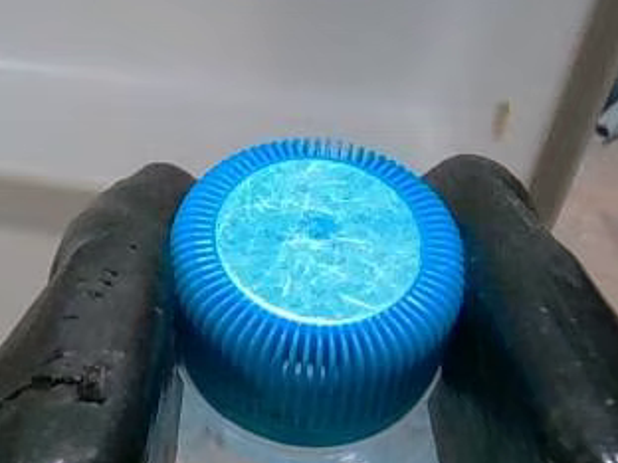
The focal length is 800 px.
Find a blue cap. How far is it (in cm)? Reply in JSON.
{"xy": [313, 254], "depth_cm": 7.8}
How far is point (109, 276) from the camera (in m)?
0.072
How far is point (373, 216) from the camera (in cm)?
8.2
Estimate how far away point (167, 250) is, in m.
0.080
